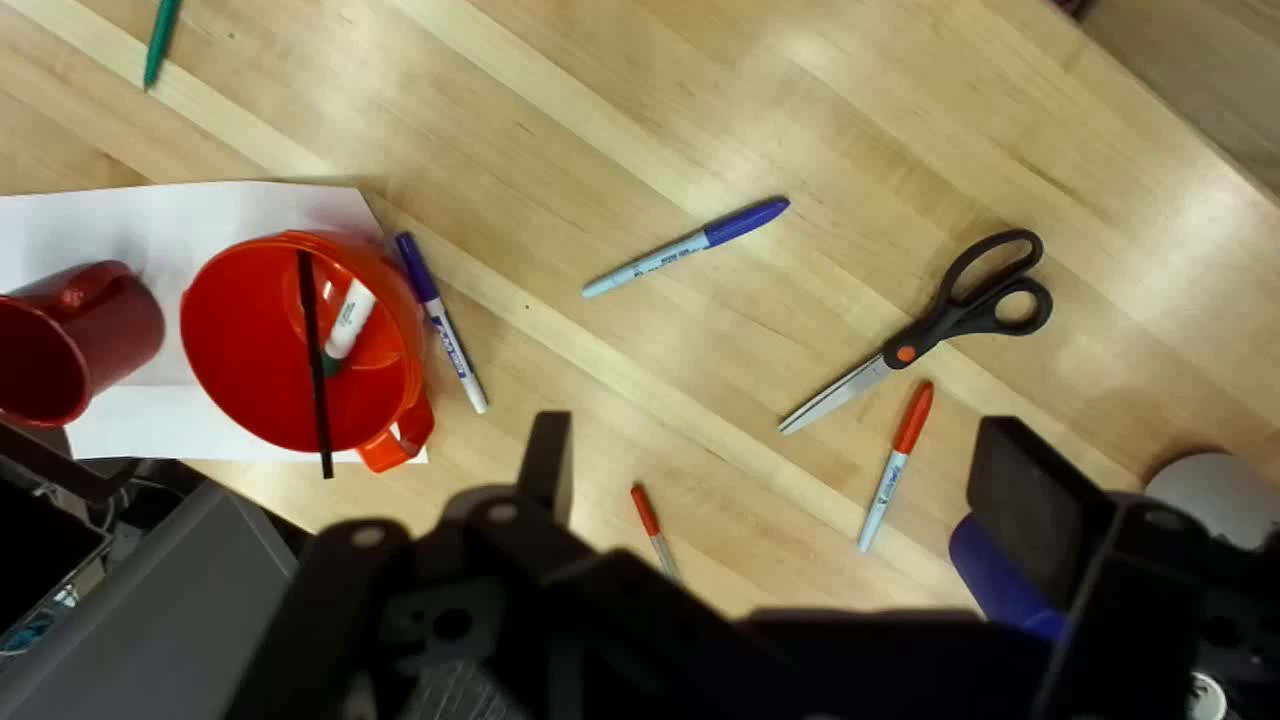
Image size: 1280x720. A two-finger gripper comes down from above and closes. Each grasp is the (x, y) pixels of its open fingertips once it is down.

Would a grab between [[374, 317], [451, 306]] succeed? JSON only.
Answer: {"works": true}

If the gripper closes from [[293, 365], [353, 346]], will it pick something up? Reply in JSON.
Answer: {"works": true}

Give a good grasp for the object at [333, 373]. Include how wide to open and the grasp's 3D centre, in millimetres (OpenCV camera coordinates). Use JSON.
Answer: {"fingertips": [[341, 312], [389, 437]], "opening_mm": 89, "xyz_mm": [-175, 9, 464]}

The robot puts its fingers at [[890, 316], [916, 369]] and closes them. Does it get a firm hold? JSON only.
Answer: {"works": true}

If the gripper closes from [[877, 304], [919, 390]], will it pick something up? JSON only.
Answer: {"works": true}

